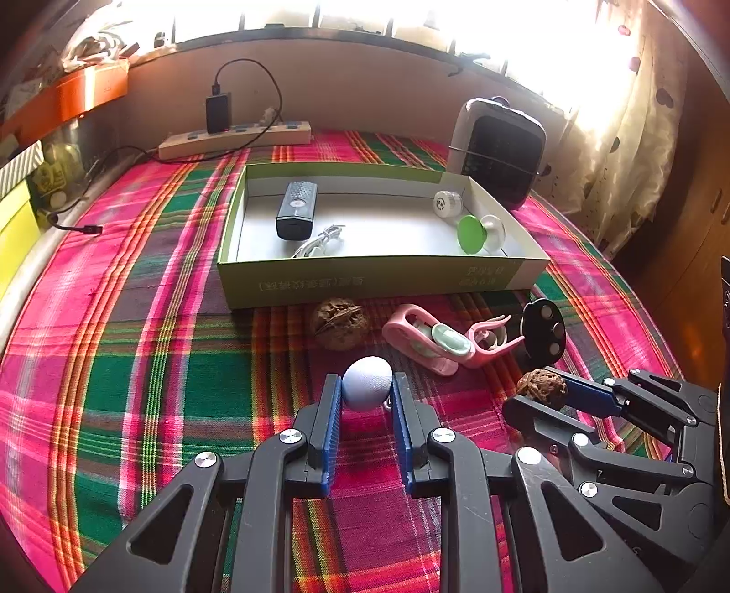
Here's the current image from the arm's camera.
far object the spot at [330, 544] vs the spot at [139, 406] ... spot at [139, 406]
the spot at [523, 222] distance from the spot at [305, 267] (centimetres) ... 30.5
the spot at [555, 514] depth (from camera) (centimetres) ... 4.6
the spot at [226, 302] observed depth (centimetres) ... 14.9
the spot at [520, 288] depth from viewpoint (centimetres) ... 21.3
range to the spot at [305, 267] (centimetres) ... 14.5
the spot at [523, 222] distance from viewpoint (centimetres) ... 31.2
